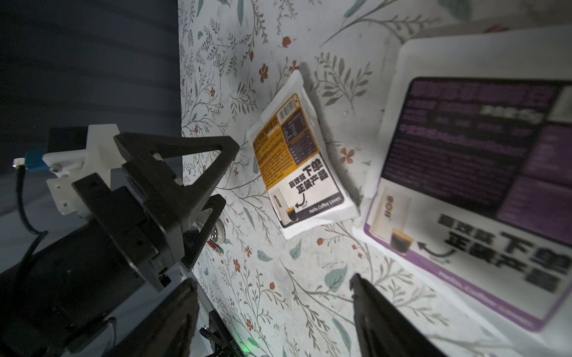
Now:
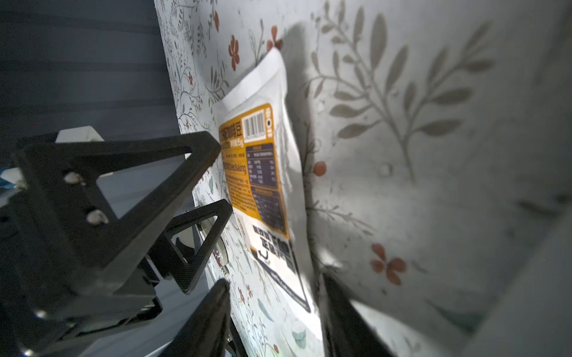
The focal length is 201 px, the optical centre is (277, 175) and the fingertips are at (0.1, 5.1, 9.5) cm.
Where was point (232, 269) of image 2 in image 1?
[229, 245]
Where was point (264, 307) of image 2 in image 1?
[264, 253]
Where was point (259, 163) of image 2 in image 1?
[292, 125]
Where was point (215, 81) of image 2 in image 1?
[241, 90]
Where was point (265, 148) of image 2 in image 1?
[296, 113]
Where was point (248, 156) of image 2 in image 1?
[283, 129]
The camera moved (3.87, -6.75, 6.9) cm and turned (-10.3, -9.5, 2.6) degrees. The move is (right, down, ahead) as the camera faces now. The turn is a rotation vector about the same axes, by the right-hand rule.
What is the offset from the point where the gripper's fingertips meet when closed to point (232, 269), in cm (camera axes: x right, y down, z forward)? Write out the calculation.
In image 1: (229, 245)
Lens distortion: small
With the camera's turn undone = (229, 245) rotated by (10.3, 9.5, -2.6) degrees = (267, 206)
Shift in y = 206 − 269 = -63 px
Pixels from centre = 206 − 175 = 31 px
Depth = (focal length × move down − pixels from centre × move ahead) / shift = (201 × (-6.75) − 31 × 6.9) / (-63) = (-1356.75 − 213.9) / (-63) = -1570.65 / (-63) = 24.9 cm
Right of the camera ≈ -5.6 cm
Down from the camera ≈ 11.0 cm
Offset = (right, down, depth) − fingertips = (-5.6, 11.0, 24.9) − (0.1, 5.1, 9.5) = (-5.7, 5.9, 15.4) cm
Between the fingers? no
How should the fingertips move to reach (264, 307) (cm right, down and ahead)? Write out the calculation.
In image 1: (264, 253)
Lens distortion: small
With the camera's turn undone = (264, 253) rotated by (10.3, 9.5, -2.6) degrees = (300, 214)
Shift in y = 214 − 307 = -93 px
Pixels from centre = 214 − 175 = 39 px
Depth = (focal length × move down − pixels from centre × move ahead) / shift = (201 × (-6.75) − 39 × 6.9) / (-93) = (-1356.75 − 269.1) / (-93) = -1625.85 / (-93) = 17.5 cm
Right of the camera ≈ -1.1 cm
Down from the camera ≈ 10.8 cm
Offset = (right, down, depth) − fingertips = (-1.1, 10.8, 17.5) − (0.1, 5.1, 9.5) = (-1.2, 5.7, 8.0) cm
Between the fingers? no
